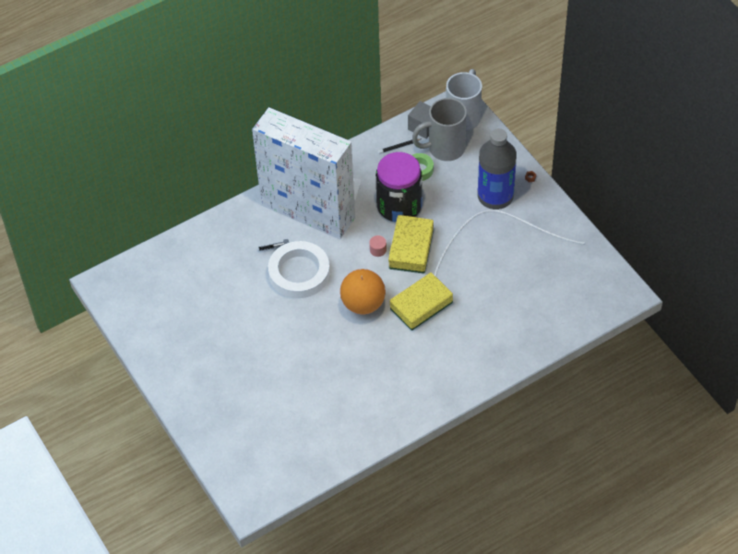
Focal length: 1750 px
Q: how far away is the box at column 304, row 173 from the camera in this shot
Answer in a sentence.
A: It's about 10.3 ft away.
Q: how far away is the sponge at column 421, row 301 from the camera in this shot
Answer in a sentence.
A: It's about 10.3 ft away.
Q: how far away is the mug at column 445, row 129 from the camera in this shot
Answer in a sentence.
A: It's about 10.8 ft away.
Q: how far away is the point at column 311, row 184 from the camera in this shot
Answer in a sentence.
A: It's about 10.4 ft away.
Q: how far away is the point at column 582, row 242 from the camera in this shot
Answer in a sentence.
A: It's about 10.6 ft away.
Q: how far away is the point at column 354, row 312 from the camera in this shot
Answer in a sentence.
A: It's about 10.3 ft away.
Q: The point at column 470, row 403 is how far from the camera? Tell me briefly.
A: Looks like 10.0 ft.
